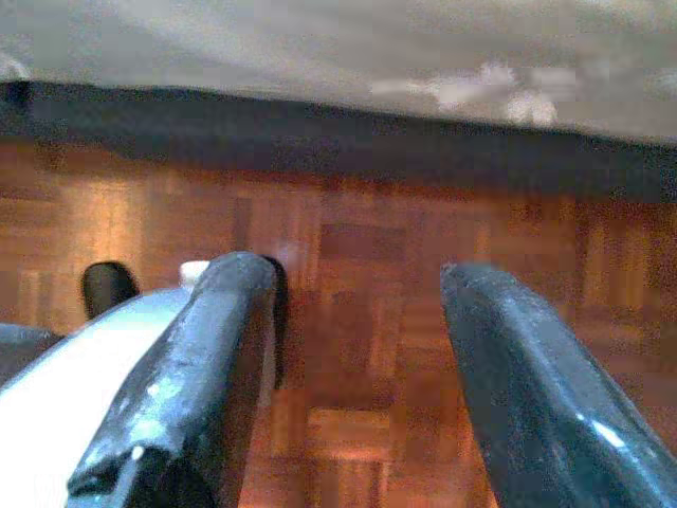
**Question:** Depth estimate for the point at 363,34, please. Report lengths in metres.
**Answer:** 0.262 metres

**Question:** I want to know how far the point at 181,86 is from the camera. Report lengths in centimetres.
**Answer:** 34.1 centimetres

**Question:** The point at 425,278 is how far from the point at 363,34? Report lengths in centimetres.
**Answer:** 48.9 centimetres

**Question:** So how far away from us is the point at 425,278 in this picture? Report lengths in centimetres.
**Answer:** 69.6 centimetres

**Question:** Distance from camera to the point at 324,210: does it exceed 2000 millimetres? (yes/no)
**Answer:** no

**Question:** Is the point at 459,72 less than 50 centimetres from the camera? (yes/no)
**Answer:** yes

